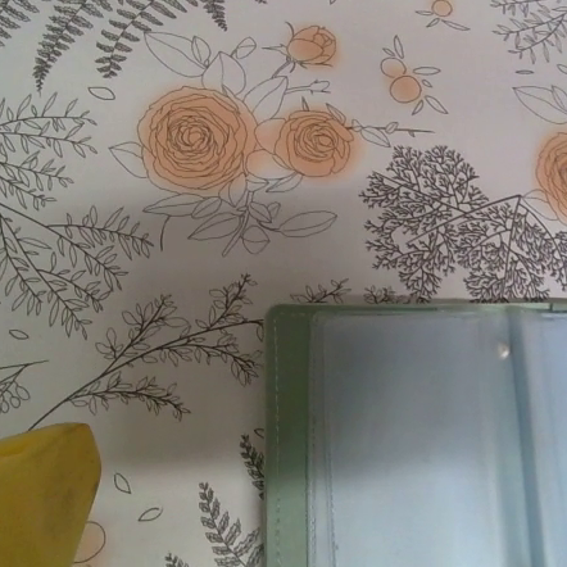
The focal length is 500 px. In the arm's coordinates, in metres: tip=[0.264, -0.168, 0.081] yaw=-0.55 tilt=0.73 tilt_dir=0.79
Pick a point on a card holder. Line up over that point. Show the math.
Card holder: at (484, 426)
Spot straight below the gripper: (303, 422)
Offset right in the picture ≈ 0.060 m
Offset up in the picture ≈ -0.003 m
Picture right, in the arm's axes = (cos(yaw), sin(yaw)) = (cos(-0.55), sin(-0.55)) = (0.853, -0.523)
Picture up, in the arm's axes = (-sin(yaw), cos(yaw)) = (0.523, 0.853)
Move = offset right × picture right + offset up × picture up = 0.060 × (0.853, -0.523) + (-0.003) × (0.523, 0.853) = (0.050, -0.034) m
Target = tip + move = (0.264, -0.168) + (0.050, -0.034) = (0.314, -0.202) m
Length of the move = √(0.050² + (-0.034)²) = 0.060 m
Lined up already (within 0.02 m)? 0.060 ≥ 0.02, so no
